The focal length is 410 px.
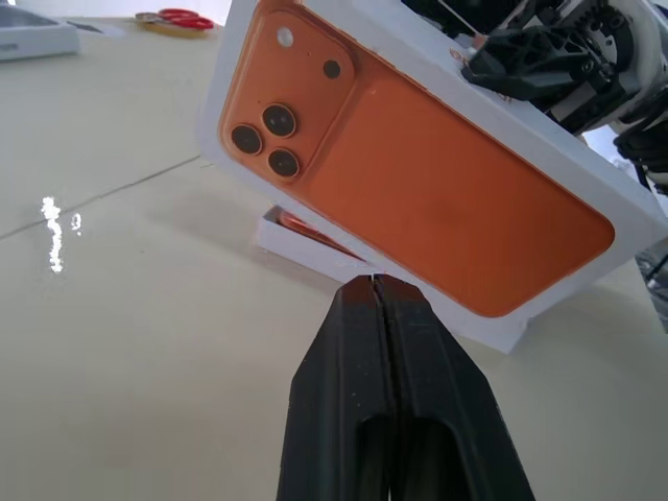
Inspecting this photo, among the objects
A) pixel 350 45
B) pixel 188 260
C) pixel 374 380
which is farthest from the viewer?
pixel 188 260

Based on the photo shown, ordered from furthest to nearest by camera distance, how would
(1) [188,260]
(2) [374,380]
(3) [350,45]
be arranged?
(1) [188,260], (3) [350,45], (2) [374,380]

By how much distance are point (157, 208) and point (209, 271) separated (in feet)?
0.24

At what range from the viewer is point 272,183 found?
8.51 inches

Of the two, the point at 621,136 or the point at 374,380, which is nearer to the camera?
the point at 374,380

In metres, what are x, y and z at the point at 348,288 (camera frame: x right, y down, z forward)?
(0.003, 0.007, 0.086)

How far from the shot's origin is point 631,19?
205 mm

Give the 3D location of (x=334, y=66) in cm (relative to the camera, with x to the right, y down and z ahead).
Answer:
(0.0, -7.7, 16.8)

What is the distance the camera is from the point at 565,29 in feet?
0.56

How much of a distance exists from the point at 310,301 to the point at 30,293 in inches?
5.46

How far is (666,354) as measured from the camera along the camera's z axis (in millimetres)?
281

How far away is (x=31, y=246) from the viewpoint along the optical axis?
0.716ft

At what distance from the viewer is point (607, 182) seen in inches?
6.49

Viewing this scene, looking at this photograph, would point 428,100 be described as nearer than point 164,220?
Yes

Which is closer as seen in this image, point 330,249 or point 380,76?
point 380,76

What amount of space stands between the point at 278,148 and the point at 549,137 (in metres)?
0.12

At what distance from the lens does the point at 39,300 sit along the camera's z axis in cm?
19.3

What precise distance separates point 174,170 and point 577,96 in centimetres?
27.0

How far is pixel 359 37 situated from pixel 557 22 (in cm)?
11.9

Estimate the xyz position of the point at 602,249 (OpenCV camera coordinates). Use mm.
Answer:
(121, -2, 184)

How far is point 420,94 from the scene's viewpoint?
0.16m

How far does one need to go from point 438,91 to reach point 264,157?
9.2 cm

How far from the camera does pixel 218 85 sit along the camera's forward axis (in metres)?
0.19
